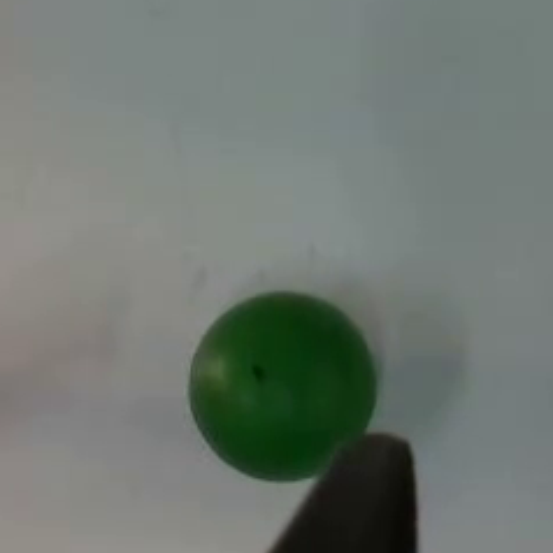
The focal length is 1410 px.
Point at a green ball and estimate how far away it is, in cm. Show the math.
Pixel: (279, 368)
Edges: (214, 447), (349, 320)
Span in the image = sqrt((349 - 214)**2 + (447 - 320)**2) = 185 px
True span ~ 4.2 cm
Depth = focal length * true span / span in the image = 1410 * 4.2 / 185 = 32.0 cm
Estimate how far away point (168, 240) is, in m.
0.371
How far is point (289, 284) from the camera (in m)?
0.366
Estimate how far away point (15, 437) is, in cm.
35.7
